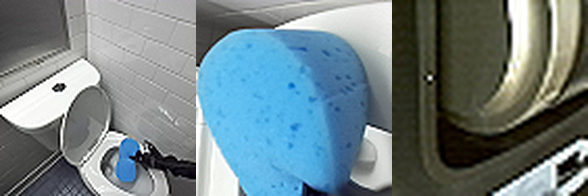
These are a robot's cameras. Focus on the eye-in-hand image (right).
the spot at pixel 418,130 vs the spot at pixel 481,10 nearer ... spot at pixel 481,10
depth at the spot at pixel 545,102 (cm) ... 17.1
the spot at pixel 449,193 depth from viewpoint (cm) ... 26.0
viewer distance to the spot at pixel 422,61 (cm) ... 17.4
